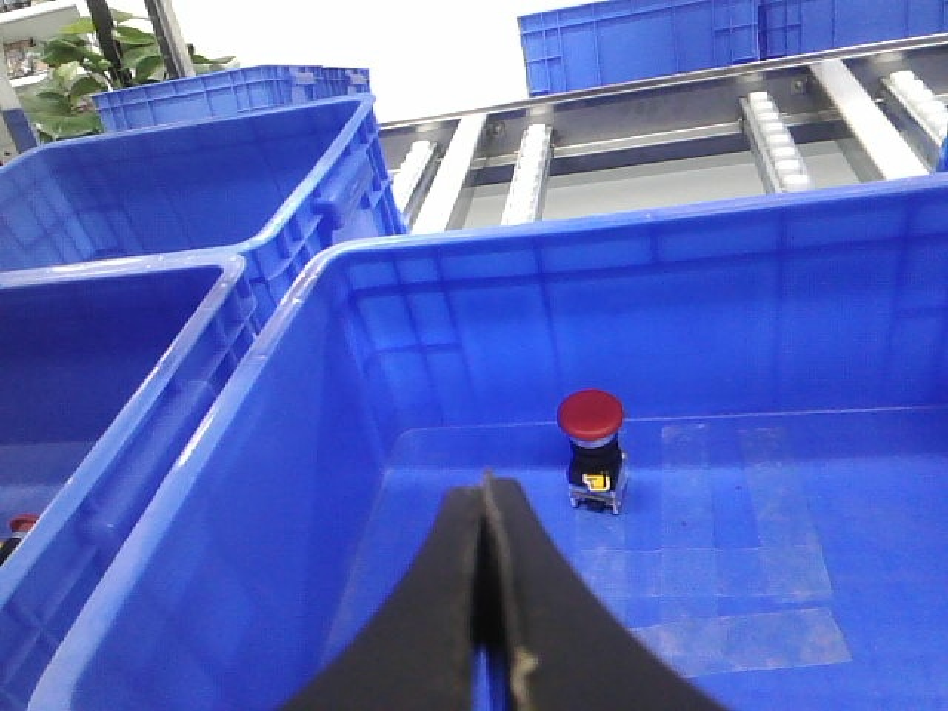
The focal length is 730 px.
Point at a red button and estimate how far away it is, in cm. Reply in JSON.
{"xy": [590, 414], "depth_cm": 42.9}
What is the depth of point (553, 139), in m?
1.085
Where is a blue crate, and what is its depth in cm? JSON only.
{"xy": [231, 92], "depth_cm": 151.3}
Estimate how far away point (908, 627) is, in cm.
37.2
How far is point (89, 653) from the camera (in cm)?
25.9
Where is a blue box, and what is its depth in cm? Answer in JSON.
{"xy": [271, 185], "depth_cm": 82.2}
